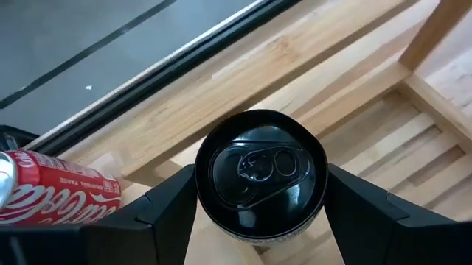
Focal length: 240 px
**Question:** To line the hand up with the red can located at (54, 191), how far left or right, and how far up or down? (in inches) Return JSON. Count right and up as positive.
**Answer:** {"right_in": -6.0, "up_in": -2.0}

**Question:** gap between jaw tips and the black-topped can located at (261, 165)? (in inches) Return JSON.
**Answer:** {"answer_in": 0.5}

